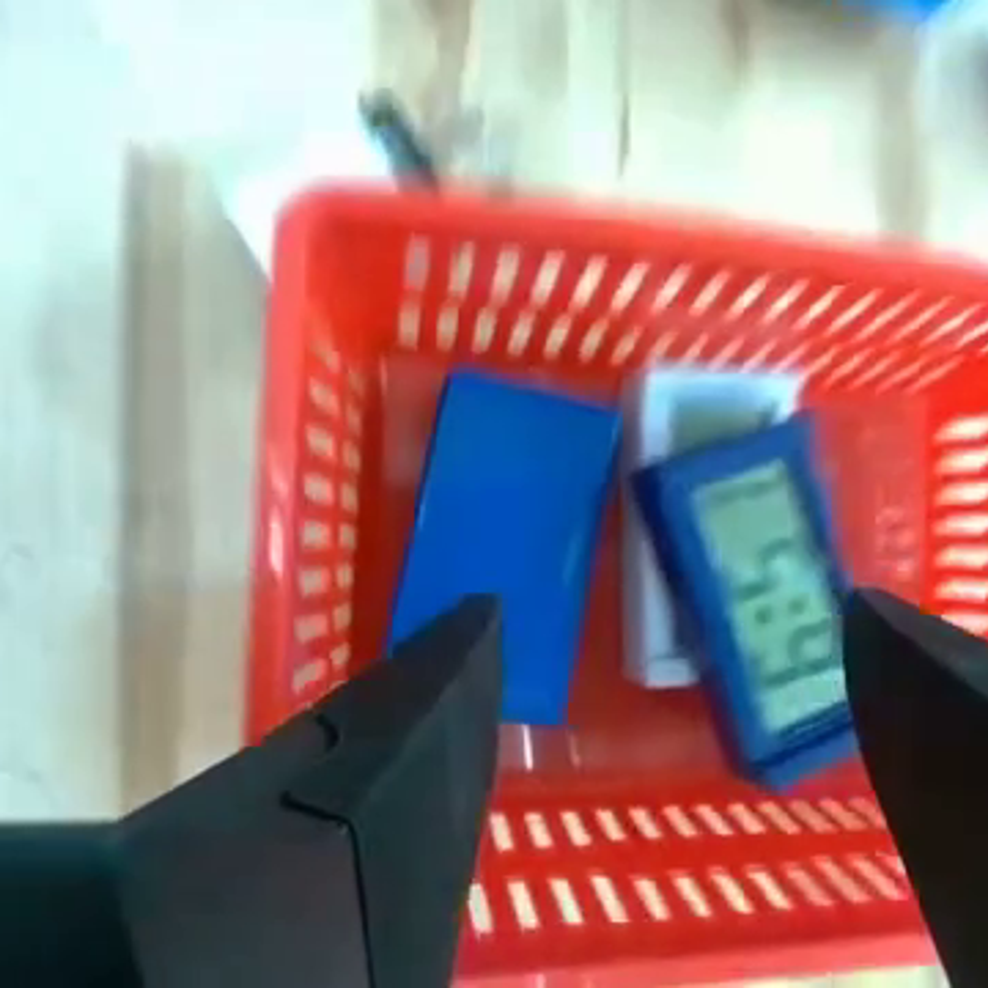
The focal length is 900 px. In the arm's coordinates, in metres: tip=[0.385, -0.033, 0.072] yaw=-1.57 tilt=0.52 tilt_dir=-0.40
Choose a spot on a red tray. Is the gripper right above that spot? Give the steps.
Red tray: pixel (723, 262)
Going straight down, the gripper lands at: (591, 622)
Offset right in the image ≈ 0.013 m
Offset up in the image ≈ 0.058 m
Image right, in the arm's axes = (cos(yaw), sin(yaw)) = (cos(-1.57), sin(-1.57)) = (0.001, -1.000)
Image up, in the arm's axes = (-sin(yaw), cos(yaw)) = (1.000, 0.001)
Move = offset right × image right + offset up × image up = 0.013 × (0.001, -1.000) + 0.058 × (1.000, 0.001) = (0.058, -0.013) m
Goal = tip + move = (0.385, -0.033) + (0.058, -0.013) = (0.443, -0.046) m
Length of the move = √(0.058² + (-0.013)²) = 0.059 m
Lined up (within 0.02 m)? 0.059 ≥ 0.02, so no
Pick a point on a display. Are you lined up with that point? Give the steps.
Display: pixel (756, 591)
Going straight down, the gripper lands at: (591, 622)
Offset right in the image ≈ 0.028 m
Offset up in the image ≈ 0.006 m
Image right, in the arm's axes = (cos(yaw), sin(yaw)) = (cos(-1.57), sin(-1.57)) = (0.001, -1.000)
Image up, in the arm's axes = (-sin(yaw), cos(yaw)) = (1.000, 0.001)
Move = offset right × image right + offset up × image up = 0.028 × (0.001, -1.000) + 0.006 × (1.000, 0.001) = (0.006, -0.028) m
Goal = tip + move = (0.385, -0.033) + (0.006, -0.028) = (0.391, -0.061) m
Length of the move = √(0.006² + (-0.028)²) = 0.029 m
Lined up (within 0.02 m)? 0.029 ≥ 0.02, so no
